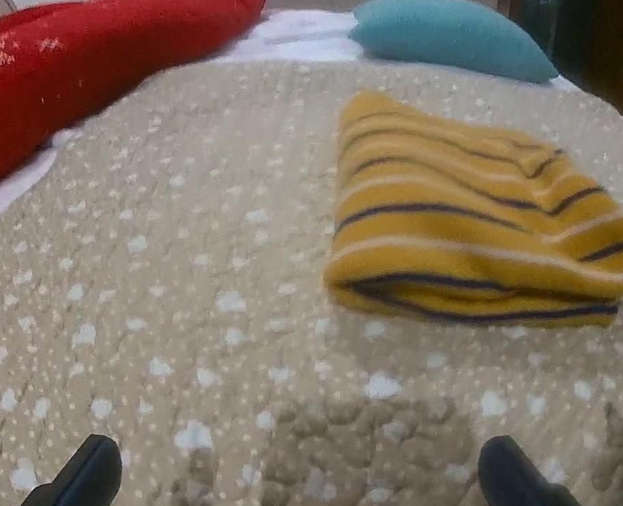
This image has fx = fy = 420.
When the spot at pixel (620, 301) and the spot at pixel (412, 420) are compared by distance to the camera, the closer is the spot at pixel (412, 420).
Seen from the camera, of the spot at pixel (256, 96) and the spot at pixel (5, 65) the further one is the spot at pixel (256, 96).
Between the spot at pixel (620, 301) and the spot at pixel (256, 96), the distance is 49 centimeters.
